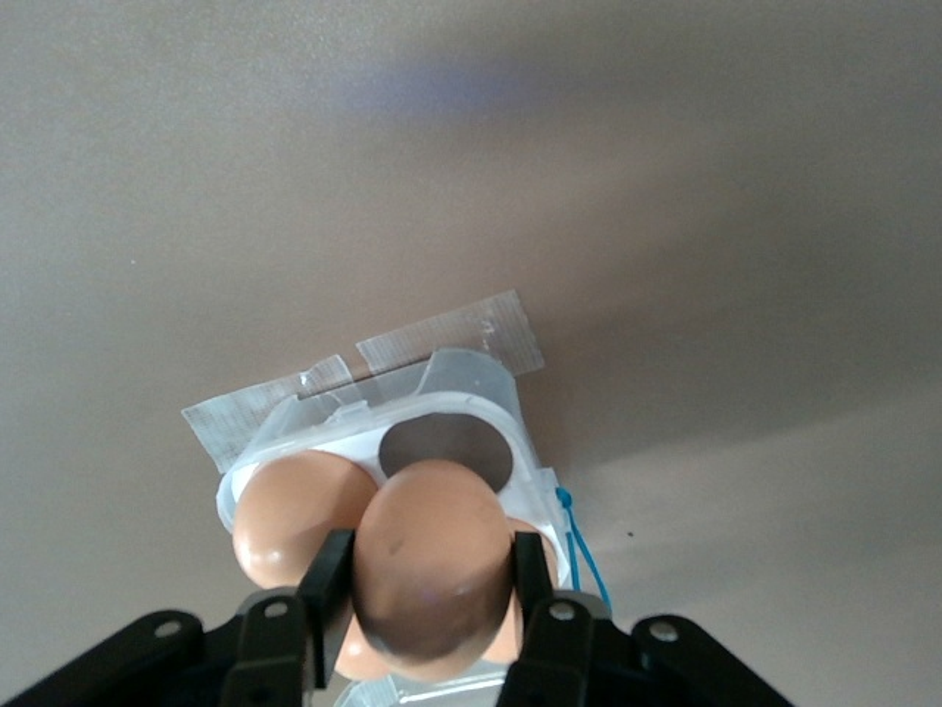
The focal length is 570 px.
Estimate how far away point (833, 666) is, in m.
0.266
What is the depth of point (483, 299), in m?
0.183
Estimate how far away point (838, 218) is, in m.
0.167
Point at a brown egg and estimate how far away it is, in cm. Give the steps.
Location: (305, 494)
Edges: (240, 562), (346, 460)
Size in the image = √((346 - 240)² + (562 - 460)²) = 147 px
Actual size ≈ 4.0 cm
Depth = focal length · actual size / size in the image = 570 · 4.0 / 147 = 15.5 cm
